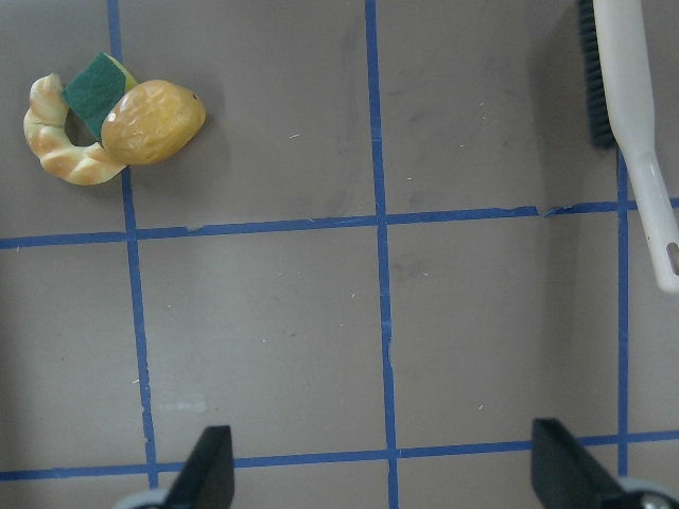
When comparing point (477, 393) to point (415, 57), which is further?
point (477, 393)

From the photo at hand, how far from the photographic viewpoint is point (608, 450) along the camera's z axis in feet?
1.65

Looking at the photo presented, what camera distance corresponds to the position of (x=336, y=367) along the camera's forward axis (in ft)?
1.62

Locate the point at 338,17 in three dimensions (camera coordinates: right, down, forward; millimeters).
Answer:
(-2, -224, 461)

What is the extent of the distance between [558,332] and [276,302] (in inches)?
11.13

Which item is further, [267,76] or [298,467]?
[298,467]

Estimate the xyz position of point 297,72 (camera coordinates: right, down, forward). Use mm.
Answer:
(-41, -174, 466)

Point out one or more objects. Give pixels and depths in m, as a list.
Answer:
- beige hand brush [636, 126]: 0.423 m

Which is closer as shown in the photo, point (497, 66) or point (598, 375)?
point (497, 66)

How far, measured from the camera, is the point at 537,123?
0.47 metres

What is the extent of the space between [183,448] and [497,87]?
472mm

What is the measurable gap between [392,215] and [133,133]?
0.798 feet

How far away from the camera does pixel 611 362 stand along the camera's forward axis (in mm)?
495

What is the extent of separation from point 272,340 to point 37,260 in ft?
0.80

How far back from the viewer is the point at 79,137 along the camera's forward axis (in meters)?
0.47

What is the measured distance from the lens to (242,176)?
18.71 inches

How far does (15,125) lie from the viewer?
1.552 ft

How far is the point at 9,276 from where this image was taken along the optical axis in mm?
482
